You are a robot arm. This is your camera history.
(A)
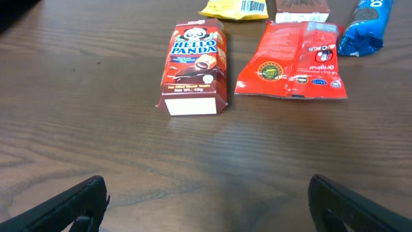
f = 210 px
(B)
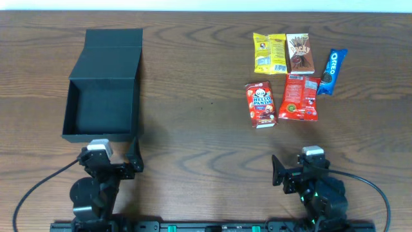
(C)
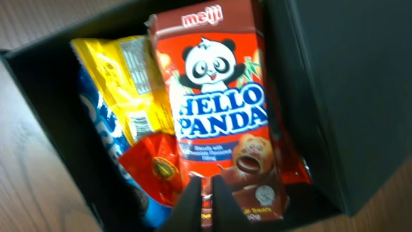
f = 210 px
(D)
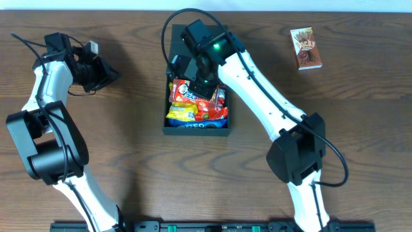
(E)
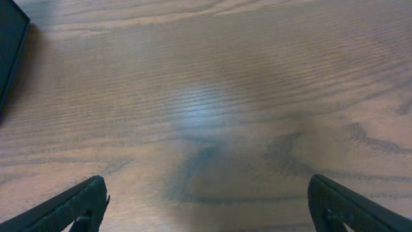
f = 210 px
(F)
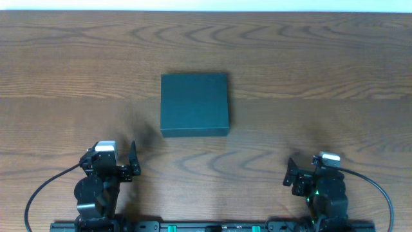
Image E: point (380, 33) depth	24.5 cm
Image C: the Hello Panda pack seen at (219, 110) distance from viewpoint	13.4 cm
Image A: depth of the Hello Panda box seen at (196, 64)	23.2 cm
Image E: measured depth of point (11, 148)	20.4 cm
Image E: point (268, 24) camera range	26.3 cm
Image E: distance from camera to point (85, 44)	26.5 cm
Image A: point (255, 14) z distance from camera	31.6 cm
